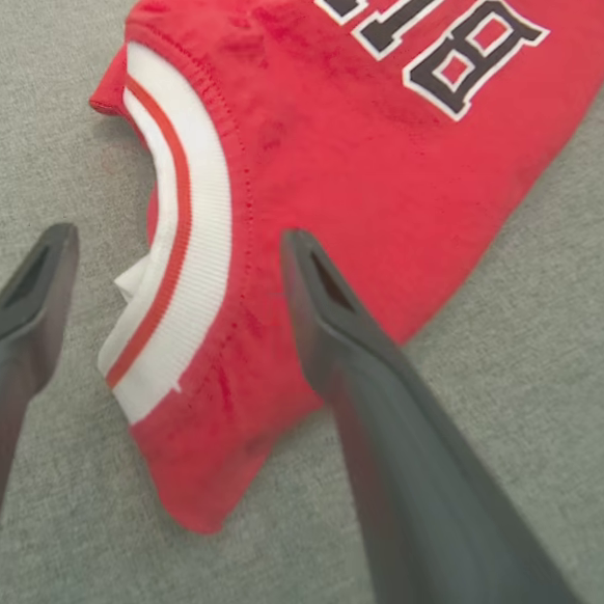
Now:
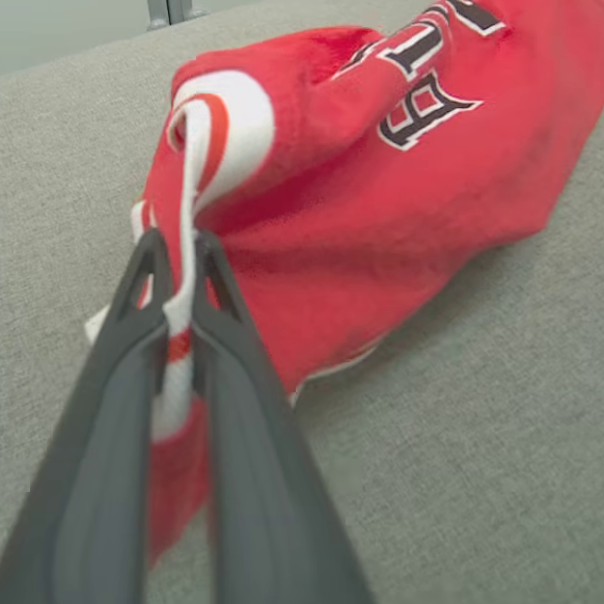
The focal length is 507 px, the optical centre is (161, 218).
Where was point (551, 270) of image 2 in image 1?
[563, 211]
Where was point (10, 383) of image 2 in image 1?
out of view
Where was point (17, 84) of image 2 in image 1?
out of view
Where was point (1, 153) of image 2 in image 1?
out of view
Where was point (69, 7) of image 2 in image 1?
out of view
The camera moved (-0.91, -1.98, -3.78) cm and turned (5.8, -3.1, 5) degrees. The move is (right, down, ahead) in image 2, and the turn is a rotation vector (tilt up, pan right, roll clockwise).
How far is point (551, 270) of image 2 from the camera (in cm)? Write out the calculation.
Same point in image 1: (563, 211)
Lens distortion: too large to triangulate
Depth ≈ 21.0 cm
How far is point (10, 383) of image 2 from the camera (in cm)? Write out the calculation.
Same point in image 1: out of view, so can't triangulate
Depth ≈ 20.1 cm
